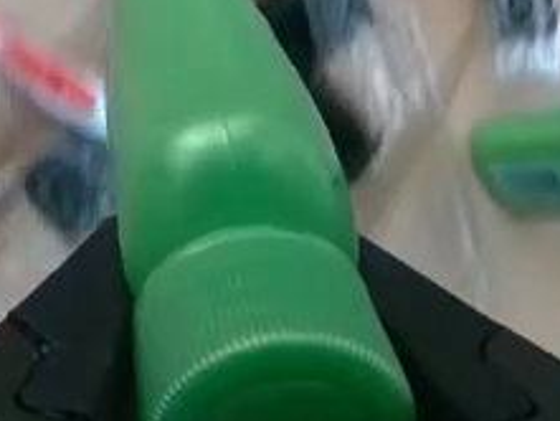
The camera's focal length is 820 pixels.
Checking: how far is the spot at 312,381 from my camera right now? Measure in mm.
approximately 68 millimetres
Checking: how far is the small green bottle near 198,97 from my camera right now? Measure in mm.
approximately 87 millimetres
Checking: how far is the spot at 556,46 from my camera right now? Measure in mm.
approximately 305 millimetres
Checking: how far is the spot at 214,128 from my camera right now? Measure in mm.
approximately 80 millimetres
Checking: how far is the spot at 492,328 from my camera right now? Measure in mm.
approximately 79 millimetres
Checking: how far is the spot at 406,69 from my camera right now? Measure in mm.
approximately 278 millimetres
